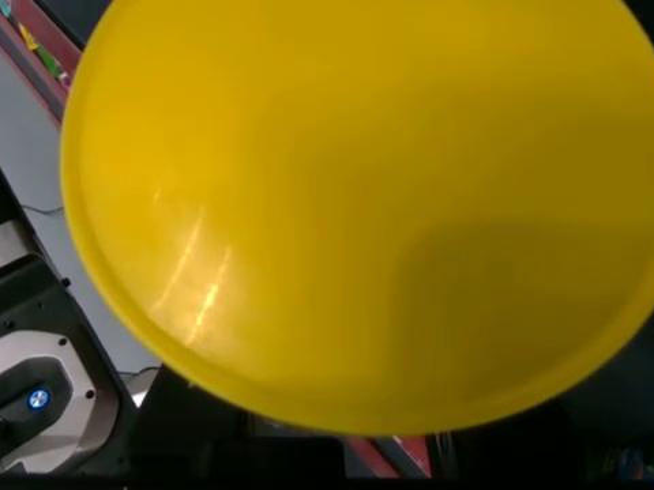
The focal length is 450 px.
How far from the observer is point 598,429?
28.2 centimetres

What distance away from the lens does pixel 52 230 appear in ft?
4.439

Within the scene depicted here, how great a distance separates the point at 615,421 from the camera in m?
0.284

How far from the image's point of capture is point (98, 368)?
0.398 m

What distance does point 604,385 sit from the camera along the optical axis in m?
0.294

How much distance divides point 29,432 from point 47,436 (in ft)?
0.057

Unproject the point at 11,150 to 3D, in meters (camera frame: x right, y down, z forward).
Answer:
(-1.042, -0.313, 1.390)

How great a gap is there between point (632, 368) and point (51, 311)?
1.597 feet

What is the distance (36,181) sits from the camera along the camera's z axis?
135.8cm

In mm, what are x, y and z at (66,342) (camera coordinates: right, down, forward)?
(-249, 93, 407)

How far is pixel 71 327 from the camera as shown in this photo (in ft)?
1.370

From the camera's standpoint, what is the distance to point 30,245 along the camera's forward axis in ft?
1.453

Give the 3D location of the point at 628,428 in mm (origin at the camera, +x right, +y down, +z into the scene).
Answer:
(181, 111, 283)

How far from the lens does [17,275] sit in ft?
1.404
